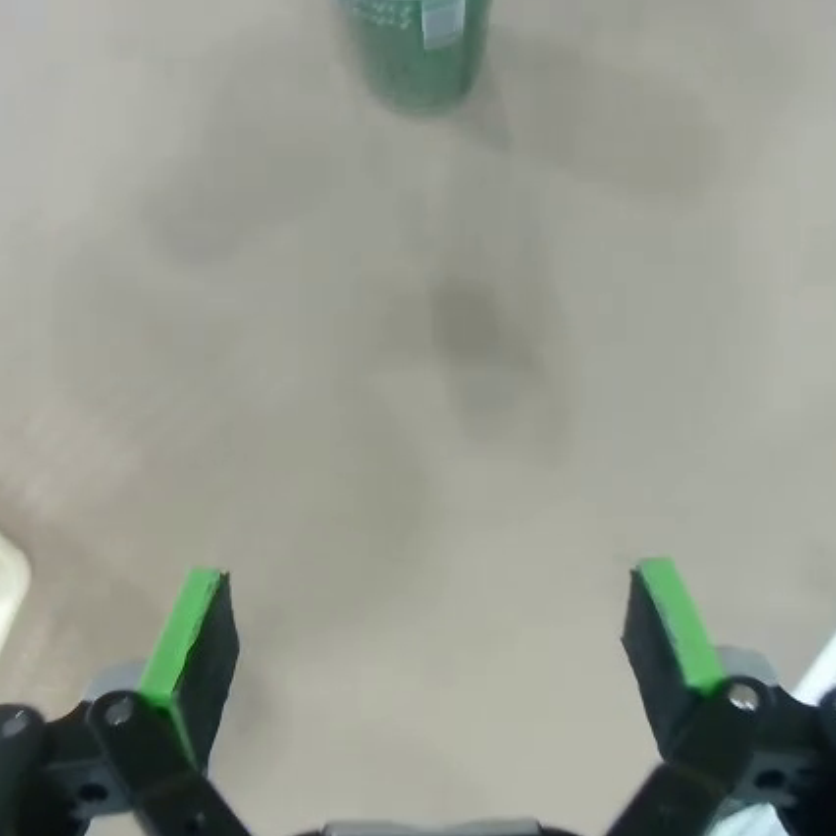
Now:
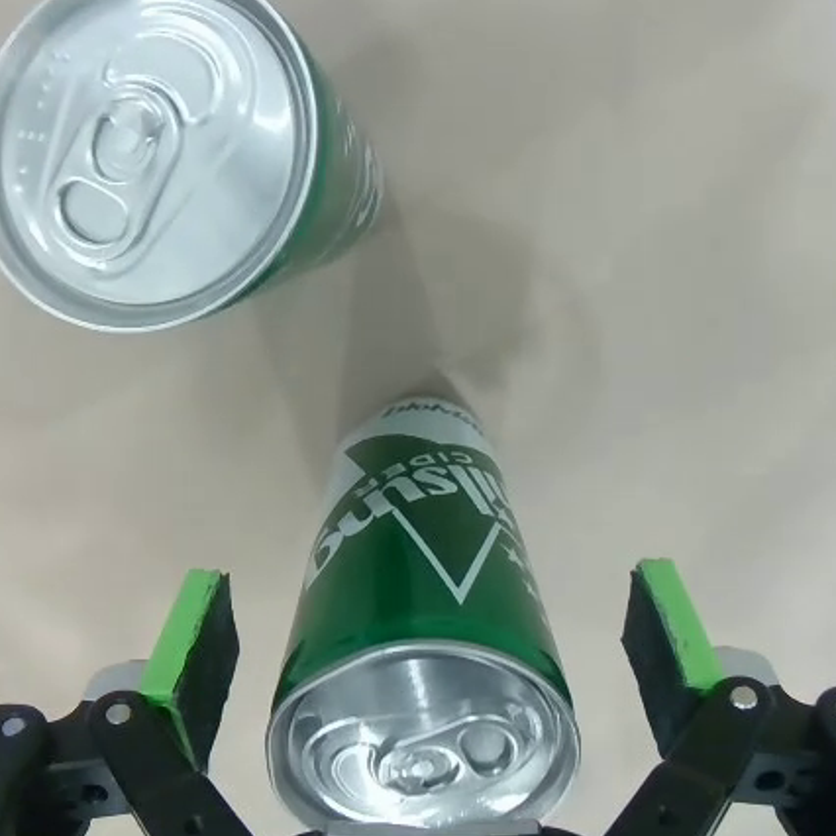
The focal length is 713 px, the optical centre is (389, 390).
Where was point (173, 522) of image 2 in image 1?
[234, 120]
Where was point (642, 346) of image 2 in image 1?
out of view
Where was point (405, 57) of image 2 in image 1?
out of view
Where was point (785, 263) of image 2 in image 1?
out of view
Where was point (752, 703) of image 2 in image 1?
on the gripper
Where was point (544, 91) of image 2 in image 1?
out of view
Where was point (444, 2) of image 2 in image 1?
out of view
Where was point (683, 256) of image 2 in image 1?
out of view
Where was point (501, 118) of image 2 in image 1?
out of view
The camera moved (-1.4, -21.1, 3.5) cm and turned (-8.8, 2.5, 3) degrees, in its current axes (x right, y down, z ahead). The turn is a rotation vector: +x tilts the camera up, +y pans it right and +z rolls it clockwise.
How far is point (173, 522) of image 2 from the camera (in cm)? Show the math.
Match in image 1: (234, 120)
Lens distortion: too large to triangulate
Estimated depth ~ 24.2 cm
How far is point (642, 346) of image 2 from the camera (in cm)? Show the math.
Match in image 1: out of view, so can't triangulate
Estimated depth ~ 22.0 cm
